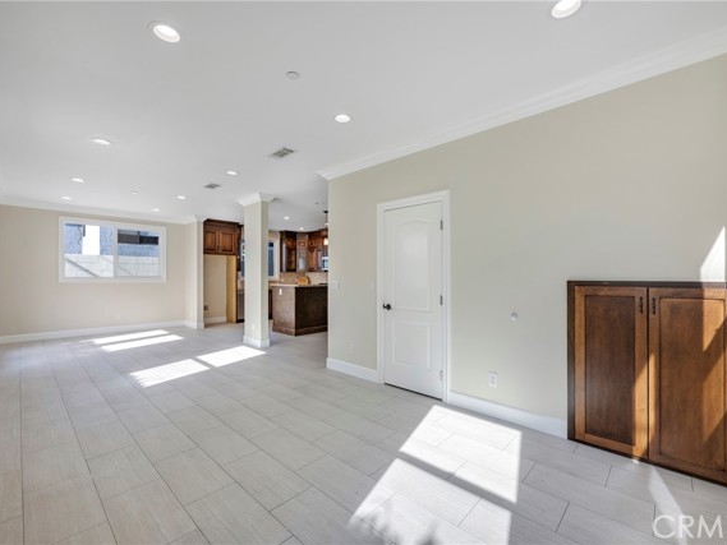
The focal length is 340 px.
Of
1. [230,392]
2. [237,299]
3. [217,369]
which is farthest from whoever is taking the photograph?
[237,299]

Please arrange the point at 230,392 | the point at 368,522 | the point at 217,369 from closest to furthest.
1. the point at 368,522
2. the point at 230,392
3. the point at 217,369

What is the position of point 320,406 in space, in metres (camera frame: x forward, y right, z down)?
(3.37, -0.43, 1.32)

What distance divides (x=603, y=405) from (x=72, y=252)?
29.6 ft

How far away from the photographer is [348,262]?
4.52 m

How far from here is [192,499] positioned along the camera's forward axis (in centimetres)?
198

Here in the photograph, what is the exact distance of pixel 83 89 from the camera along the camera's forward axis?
8.63 feet

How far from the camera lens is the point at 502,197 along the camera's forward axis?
3049 millimetres

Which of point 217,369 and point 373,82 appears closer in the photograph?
point 373,82

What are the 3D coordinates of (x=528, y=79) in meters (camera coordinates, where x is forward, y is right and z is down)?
(2.52, 1.22, -1.42)

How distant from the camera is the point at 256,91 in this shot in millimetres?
2673

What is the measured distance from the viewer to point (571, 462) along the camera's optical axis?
2339mm

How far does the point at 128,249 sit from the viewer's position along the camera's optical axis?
25.4ft

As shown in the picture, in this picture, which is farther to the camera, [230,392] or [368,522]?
[230,392]

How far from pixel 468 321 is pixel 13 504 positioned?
3.37 metres

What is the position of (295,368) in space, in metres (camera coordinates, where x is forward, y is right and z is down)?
(4.73, -0.93, 1.32)

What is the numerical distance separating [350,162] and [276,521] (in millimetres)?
3682

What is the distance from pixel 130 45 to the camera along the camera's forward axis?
214cm

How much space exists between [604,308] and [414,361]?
6.15 ft

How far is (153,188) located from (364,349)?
4.33 metres

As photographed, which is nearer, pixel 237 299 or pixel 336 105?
pixel 336 105

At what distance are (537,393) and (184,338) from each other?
637 cm

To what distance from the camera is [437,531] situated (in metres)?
1.73
